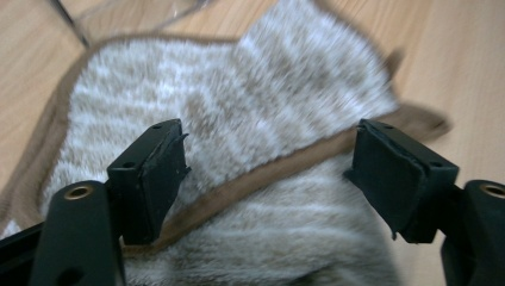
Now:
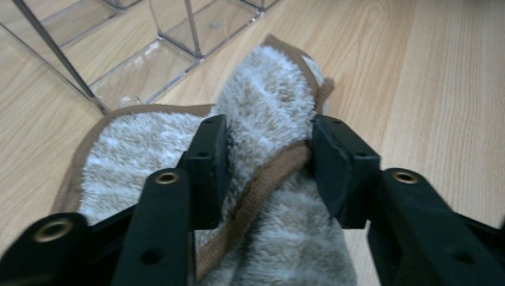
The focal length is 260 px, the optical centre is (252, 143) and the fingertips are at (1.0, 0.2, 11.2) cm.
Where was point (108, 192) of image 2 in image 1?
[99, 123]
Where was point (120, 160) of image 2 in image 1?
[112, 90]
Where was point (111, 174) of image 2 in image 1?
[102, 104]
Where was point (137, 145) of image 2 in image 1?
[131, 76]
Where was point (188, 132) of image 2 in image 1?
[189, 64]
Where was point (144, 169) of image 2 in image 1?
[139, 101]
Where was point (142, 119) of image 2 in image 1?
[136, 49]
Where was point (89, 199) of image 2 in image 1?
[77, 129]
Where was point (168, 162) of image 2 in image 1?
[165, 96]
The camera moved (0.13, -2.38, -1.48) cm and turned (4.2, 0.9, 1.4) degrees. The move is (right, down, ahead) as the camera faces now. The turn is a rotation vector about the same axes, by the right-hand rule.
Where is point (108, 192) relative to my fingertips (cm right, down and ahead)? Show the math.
Match in image 1: (99, 123)
Lens distortion: small
With the camera's turn undone = (99, 123) rotated by (-4.2, -0.9, -1.4) degrees = (94, 146)
Disparity in y = 146 - 192 = -46 px
Pixels from centre = 146 - 143 = 3 px
Depth = (focal length × move down - pixels from centre × move ahead) / disparity = (260 × (-2.38) - 3 × (-1.48)) / (-46) = (-618.8 - (-4.44)) / (-46) = -614.36 / (-46) = 13.4 cm
Right of the camera = (x - centre x) × depth / focal length = (108 - 252) × 13.4 / 260 = -7.4 cm
Down from the camera = (y - centre y) × depth / focal length = (192 - 143) × 13.4 / 260 = 2.5 cm
Offset = (right, down, depth) - fingertips = (-7.4, 2.5, 13.4) - (1.0, 0.2, 11.2) = (-8.4, 2.3, 2.2) cm
Is that point where the fingertips would close? no
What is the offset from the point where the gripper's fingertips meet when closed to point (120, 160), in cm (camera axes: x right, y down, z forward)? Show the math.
Match in image 1: (112, 90)
Lens distortion: small
With the camera's turn undone = (112, 90) rotated by (-4.2, -0.9, -1.4) degrees = (107, 113)
Disparity in y = 113 - 160 = -47 px
Pixels from centre = 113 - 143 = -30 px
Depth = (focal length × move down - pixels from centre × move ahead) / disparity = (260 × (-2.38) - (-30) × (-1.48)) / (-47) = (-618.8 - 44.4) / (-47) = -663.2 / (-47) = 14.1 cm
Right of the camera = (x - centre x) × depth / focal length = (120 - 252) × 14.1 / 260 = -7.2 cm
Down from the camera = (y - centre y) × depth / focal length = (160 - 143) × 14.1 / 260 = 0.9 cm
Offset = (right, down, depth) - fingertips = (-7.2, 0.9, 14.1) - (1.0, 0.2, 11.2) = (-8.2, 0.7, 2.9) cm
Is that point where the fingertips would close? no
